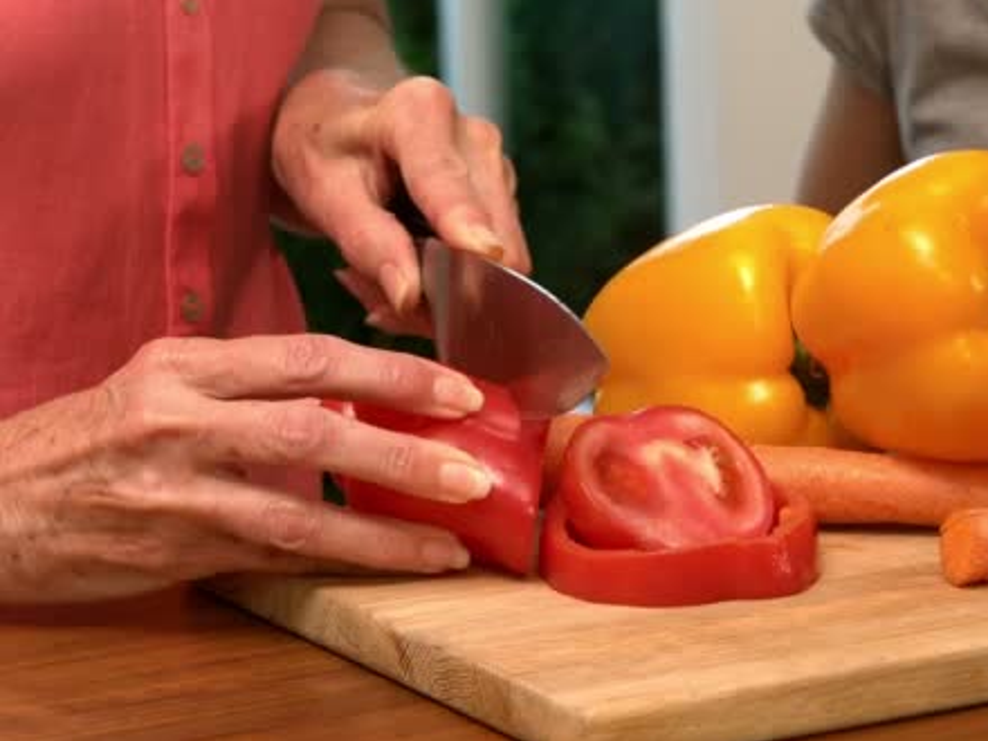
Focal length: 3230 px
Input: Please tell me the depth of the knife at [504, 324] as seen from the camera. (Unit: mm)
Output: 847 millimetres.
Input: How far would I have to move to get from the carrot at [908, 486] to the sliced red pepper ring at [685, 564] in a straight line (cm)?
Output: 10.2 centimetres.
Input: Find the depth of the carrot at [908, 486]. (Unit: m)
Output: 0.892 metres.
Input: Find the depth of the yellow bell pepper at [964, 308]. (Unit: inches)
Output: 35.0 inches.
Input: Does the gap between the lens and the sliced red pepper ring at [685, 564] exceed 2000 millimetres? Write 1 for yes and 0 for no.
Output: 0
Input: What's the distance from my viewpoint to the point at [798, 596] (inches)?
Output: 32.4 inches.
